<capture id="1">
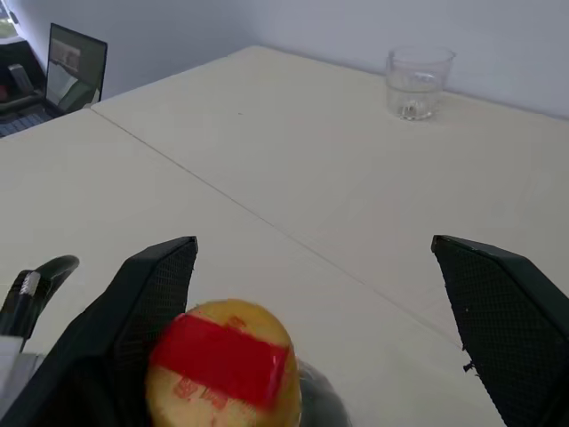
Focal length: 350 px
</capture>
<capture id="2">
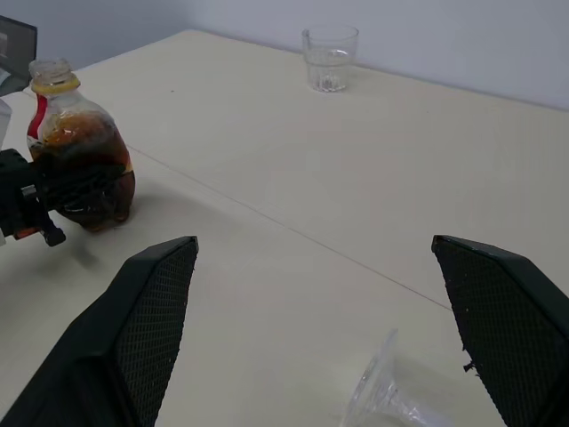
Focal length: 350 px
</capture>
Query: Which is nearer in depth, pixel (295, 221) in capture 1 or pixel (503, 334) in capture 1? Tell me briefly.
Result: Pixel (503, 334) in capture 1, I think.
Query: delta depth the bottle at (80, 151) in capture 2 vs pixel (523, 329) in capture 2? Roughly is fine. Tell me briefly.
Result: Something like 23 centimetres.
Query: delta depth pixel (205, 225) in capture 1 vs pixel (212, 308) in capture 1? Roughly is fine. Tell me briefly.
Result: About 27 centimetres further away.
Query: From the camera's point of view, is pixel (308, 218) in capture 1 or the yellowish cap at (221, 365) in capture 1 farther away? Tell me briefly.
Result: Farther: pixel (308, 218) in capture 1
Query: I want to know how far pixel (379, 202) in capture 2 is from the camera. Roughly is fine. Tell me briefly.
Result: It's about 35 centimetres away.
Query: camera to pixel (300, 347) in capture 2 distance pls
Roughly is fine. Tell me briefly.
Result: It's 25 centimetres away.
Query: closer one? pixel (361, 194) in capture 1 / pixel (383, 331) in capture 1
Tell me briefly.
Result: Pixel (383, 331) in capture 1 is nearer the lens.
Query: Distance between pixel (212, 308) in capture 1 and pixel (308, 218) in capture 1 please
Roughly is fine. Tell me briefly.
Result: I get 27 centimetres.
